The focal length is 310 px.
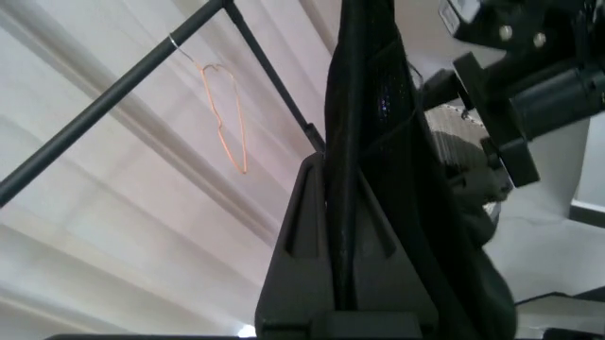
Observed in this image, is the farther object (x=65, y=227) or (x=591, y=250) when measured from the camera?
(x=591, y=250)

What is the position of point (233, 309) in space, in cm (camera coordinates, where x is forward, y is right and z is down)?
(124.0, -27.0, 55.6)

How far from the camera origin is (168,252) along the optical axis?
1.016m

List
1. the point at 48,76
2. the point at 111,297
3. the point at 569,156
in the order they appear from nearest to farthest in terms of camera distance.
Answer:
the point at 48,76 → the point at 111,297 → the point at 569,156

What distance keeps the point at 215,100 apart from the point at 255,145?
0.236 meters

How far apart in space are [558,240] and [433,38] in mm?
998

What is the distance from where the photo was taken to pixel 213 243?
1.121m

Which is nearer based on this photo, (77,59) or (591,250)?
(77,59)

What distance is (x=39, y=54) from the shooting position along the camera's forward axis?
667 millimetres

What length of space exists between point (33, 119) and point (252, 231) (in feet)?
2.557

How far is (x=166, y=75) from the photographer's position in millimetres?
903

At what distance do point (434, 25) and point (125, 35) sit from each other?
127.9cm

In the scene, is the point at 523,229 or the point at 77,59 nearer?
the point at 77,59

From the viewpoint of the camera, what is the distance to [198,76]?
0.974 metres

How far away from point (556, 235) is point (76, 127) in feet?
4.541

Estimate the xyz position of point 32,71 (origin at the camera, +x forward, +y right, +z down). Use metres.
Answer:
(0.661, -0.587, -0.224)

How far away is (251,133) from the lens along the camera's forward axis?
1.161 meters

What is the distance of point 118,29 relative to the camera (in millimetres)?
776

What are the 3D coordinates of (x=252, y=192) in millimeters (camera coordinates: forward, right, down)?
(1206, -186, 77)

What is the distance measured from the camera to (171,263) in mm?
1031

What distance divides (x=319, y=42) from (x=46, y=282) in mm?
1237

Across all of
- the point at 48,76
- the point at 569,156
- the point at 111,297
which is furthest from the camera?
the point at 569,156

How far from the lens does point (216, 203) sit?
110.6 cm
